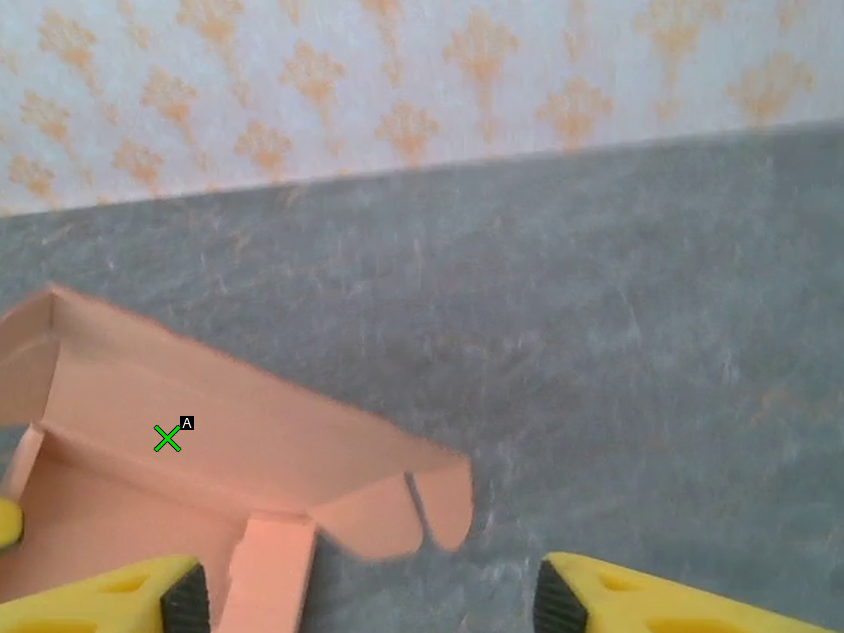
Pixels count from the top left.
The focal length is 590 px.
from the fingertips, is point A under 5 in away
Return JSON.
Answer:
{"result": false}
